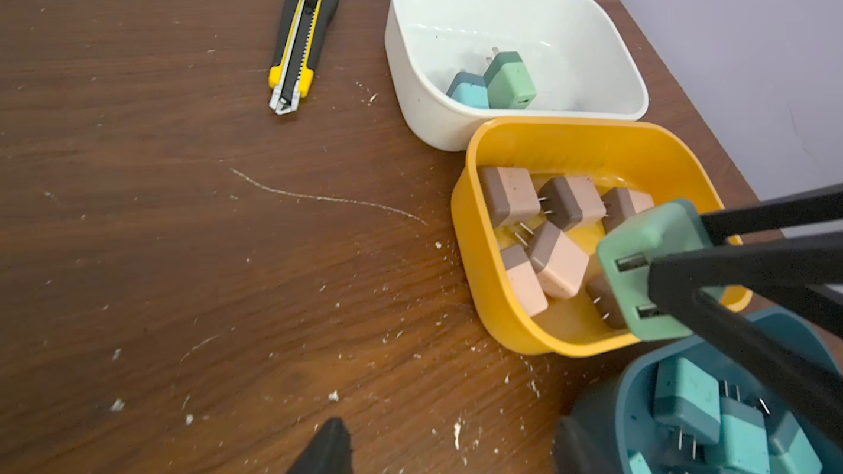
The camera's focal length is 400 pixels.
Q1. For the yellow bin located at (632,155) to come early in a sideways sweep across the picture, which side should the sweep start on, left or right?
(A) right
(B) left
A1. (A)

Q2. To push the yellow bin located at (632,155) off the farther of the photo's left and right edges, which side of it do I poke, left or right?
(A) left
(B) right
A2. (B)

